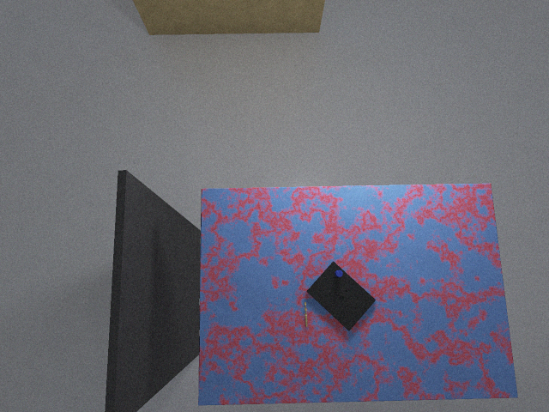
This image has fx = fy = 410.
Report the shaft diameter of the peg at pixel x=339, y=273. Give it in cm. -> 1.7 cm
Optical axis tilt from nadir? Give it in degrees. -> 11 deg
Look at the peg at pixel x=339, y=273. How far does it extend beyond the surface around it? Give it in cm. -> 2.5 cm
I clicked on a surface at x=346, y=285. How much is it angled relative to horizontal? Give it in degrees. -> 0 deg
